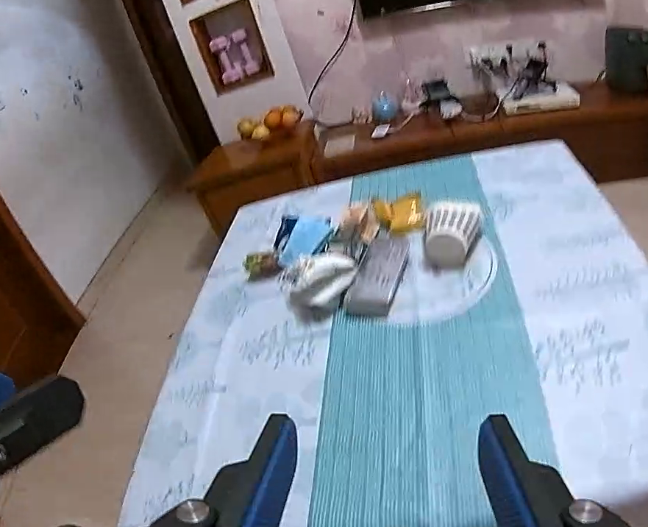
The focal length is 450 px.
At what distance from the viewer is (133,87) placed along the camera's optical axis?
3.029 metres

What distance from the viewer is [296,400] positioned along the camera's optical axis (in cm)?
48.2

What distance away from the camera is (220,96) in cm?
192.5

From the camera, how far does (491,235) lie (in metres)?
0.597

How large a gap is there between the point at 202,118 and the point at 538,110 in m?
2.660

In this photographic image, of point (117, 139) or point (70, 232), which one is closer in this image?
point (70, 232)

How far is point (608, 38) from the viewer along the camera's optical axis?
1.529 metres

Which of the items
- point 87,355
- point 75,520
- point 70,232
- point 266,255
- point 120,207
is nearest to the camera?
point 266,255

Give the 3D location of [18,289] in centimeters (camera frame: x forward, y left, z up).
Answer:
(199.8, 164.4, -9.1)

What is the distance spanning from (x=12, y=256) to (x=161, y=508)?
2114mm

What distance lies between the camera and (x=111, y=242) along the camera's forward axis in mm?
2673

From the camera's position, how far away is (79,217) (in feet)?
7.909

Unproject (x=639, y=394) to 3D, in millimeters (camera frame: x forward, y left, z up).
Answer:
(336, -296, -120)

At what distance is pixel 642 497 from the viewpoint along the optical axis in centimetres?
26.8

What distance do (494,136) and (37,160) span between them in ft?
7.601

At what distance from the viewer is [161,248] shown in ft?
8.391

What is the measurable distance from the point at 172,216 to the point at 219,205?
1215mm

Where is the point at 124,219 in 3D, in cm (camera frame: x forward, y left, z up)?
(282.8, 135.0, 31.4)

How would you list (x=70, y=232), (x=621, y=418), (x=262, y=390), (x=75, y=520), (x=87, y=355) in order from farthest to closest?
(x=70, y=232) > (x=87, y=355) > (x=75, y=520) > (x=262, y=390) > (x=621, y=418)

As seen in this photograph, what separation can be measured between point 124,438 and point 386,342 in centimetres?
135.5

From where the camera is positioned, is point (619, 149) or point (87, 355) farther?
point (87, 355)

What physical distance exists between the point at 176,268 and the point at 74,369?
2.462 feet

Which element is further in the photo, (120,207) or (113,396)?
(120,207)
